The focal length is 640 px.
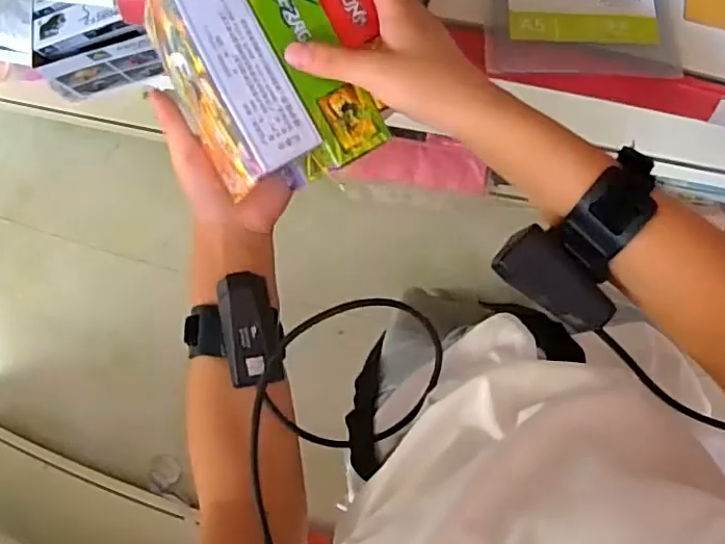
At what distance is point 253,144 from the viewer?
1.113 feet

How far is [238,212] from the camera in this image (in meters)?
0.44

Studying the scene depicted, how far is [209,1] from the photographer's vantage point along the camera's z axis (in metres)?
0.33

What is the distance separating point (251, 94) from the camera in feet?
1.11

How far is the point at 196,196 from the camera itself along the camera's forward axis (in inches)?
17.04

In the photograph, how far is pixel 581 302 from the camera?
0.34 metres

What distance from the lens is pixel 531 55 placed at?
46.8 centimetres
